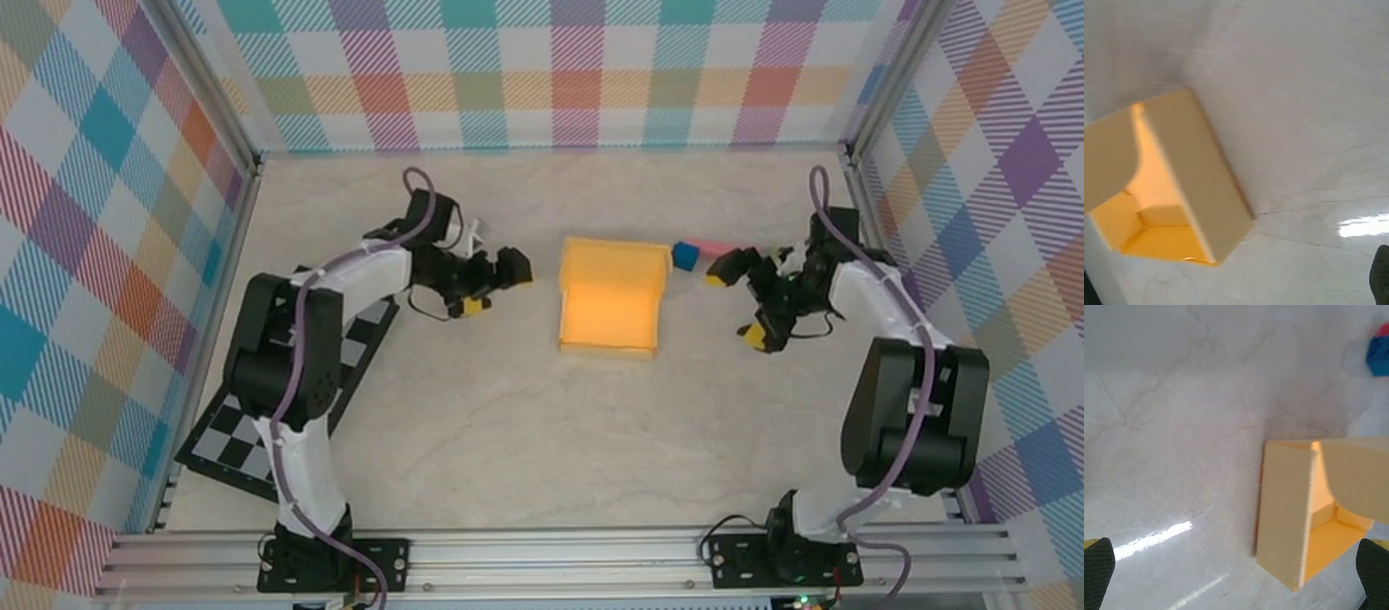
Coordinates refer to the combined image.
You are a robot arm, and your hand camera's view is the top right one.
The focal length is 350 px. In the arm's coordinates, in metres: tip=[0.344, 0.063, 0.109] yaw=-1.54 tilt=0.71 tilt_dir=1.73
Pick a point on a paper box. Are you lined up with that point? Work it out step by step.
Paper box: pixel (1202, 164)
Going straight down, the gripper lands at: (1347, 124)
Error right in the picture ≈ -0.074 m
Error up in the picture ≈ -0.046 m
Picture right, in the arm's axes = (cos(yaw), sin(yaw)) = (cos(-1.54), sin(-1.54)) = (0.031, -1.000)
Picture up, in the arm's axes = (-sin(yaw), cos(yaw)) = (1.000, 0.031)
Move = error right * picture right + error up * picture up = -0.074 * (0.031, -1.000) + (-0.046) * (1.000, 0.031) = (-0.048, 0.073) m
New position = tip + move = (0.344, 0.063) + (-0.048, 0.073) = (0.296, 0.136) m
Distance to move = sqrt((-0.048)^2 + 0.073^2) = 0.087 m
Lined up (within 0.02 m)? 0.087 >= 0.02, so no
